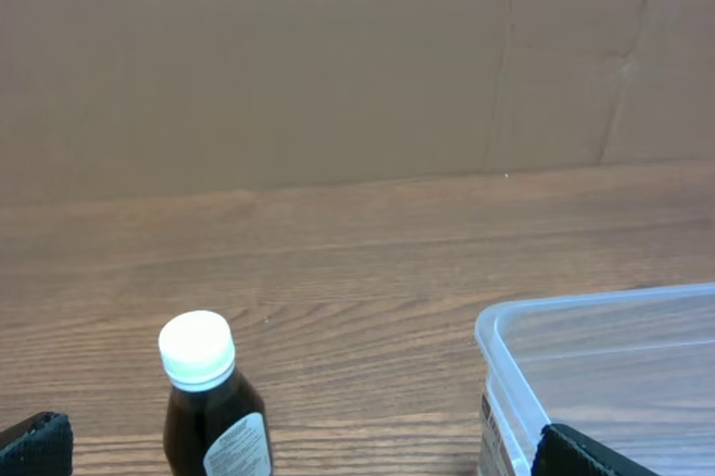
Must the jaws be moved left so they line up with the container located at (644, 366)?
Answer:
No
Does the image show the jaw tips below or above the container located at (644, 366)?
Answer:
Below
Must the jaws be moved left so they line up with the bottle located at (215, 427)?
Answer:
Yes
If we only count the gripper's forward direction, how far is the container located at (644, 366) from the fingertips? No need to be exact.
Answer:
13cm
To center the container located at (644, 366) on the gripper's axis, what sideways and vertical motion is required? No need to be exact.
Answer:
Right by 18cm, down by 8cm
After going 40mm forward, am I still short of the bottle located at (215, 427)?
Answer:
Yes
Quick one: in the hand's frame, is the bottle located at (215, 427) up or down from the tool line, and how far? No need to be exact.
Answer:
Down by 8cm
